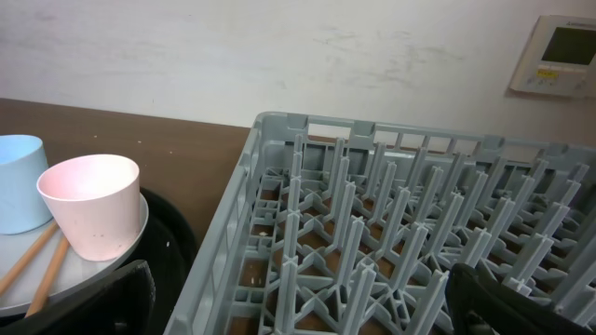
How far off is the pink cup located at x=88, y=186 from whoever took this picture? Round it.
29 cm

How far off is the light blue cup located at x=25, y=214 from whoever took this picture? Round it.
30 cm

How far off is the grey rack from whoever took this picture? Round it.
30 cm

